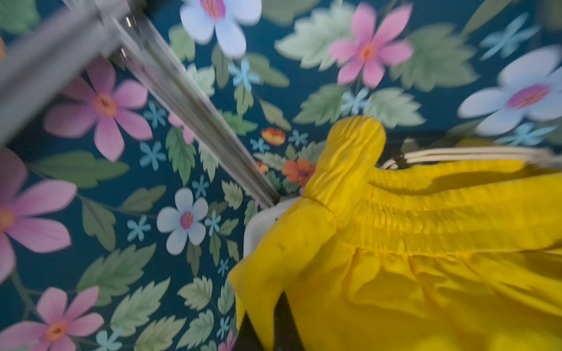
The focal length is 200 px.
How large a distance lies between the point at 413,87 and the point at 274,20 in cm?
15.1

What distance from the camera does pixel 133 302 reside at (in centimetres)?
23.6

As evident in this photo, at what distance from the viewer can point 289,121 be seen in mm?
278

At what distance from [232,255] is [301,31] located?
0.361 metres

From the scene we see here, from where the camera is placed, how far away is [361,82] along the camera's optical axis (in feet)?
0.681

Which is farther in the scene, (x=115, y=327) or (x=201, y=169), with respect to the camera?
(x=201, y=169)

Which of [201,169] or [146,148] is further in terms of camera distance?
[201,169]

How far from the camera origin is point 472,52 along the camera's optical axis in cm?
16.5

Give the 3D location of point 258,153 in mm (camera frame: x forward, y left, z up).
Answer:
(361, 21, 42)

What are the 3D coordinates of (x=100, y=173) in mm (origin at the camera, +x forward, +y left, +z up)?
(206, 178, 4)

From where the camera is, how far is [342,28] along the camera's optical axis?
0.565ft

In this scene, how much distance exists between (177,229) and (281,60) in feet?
0.824

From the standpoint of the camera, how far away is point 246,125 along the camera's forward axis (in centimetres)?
30.8

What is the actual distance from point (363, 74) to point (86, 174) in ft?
0.967

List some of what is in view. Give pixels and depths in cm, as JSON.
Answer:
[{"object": "yellow shorts", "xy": [426, 242], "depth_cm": 16.7}]

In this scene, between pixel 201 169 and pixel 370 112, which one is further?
pixel 201 169

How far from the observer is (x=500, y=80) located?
17.7 centimetres

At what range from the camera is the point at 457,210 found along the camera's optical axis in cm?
16.8
